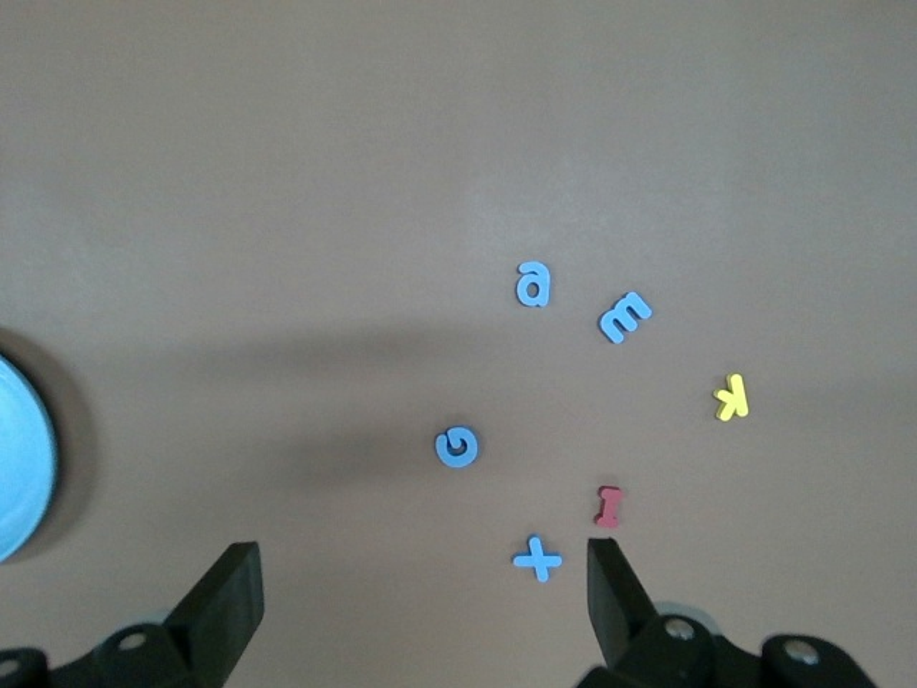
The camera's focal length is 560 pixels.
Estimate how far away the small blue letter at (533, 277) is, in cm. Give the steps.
Real size ≈ 3.3 cm
Edge pixels: (533, 261), (533, 306)
Size in the image = 306 - 261 = 45 px
Distance from the camera = focal length * real size / size in the image = 560 * 3.3 / 45 = 41.1 cm
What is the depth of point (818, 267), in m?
0.42
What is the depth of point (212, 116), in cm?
41.3
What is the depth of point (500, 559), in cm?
44.5
